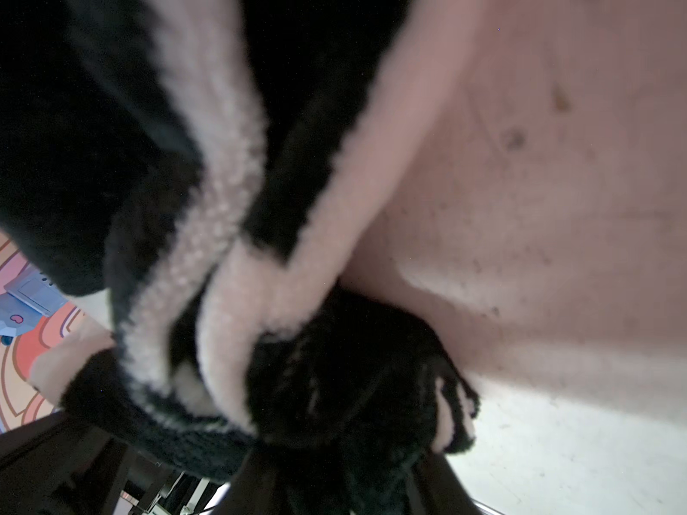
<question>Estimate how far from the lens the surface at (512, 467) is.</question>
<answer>0.117 metres.</answer>
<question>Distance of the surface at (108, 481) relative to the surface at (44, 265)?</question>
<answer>0.139 metres.</answer>
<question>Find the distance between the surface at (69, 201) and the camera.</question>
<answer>0.073 metres.</answer>
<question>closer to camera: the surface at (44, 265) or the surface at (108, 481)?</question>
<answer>The surface at (44, 265).</answer>
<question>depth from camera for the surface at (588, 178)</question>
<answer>0.037 metres.</answer>
